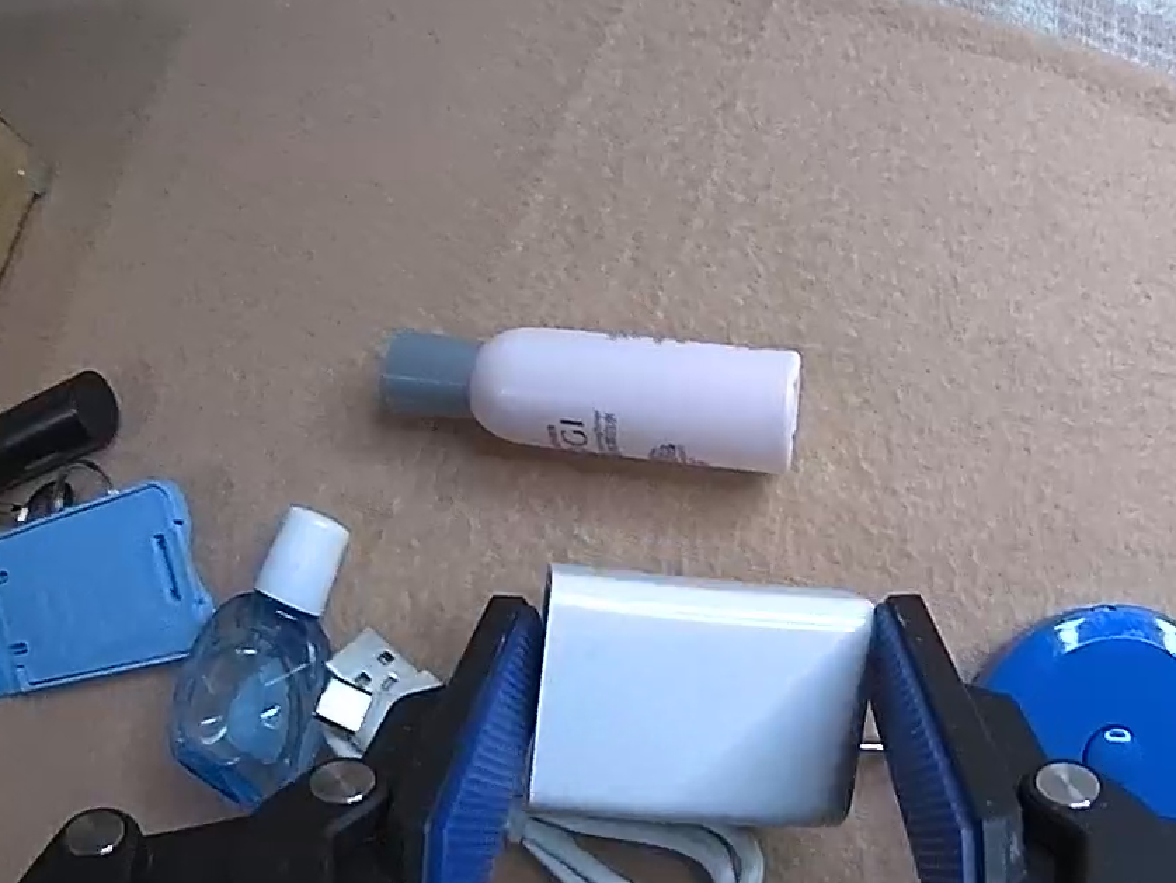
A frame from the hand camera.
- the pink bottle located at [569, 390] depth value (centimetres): 13.8
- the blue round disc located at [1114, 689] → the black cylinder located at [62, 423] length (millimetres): 210
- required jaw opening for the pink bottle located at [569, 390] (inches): 0.8
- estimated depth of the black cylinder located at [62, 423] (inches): 6.0
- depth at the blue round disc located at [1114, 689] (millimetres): 121
